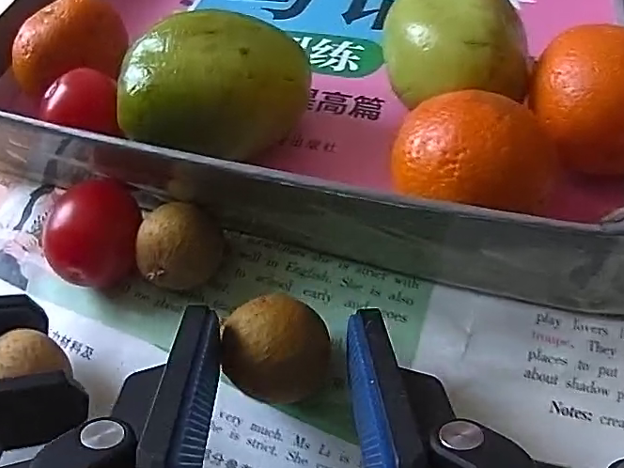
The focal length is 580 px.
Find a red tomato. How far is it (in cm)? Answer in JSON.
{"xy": [93, 221], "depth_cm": 14.7}
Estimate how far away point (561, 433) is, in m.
0.11
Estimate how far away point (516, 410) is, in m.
0.12
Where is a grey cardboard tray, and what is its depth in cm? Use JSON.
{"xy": [589, 268], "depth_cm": 11.2}
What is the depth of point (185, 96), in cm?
14.3
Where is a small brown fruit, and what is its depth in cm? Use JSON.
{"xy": [276, 339], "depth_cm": 11.7}
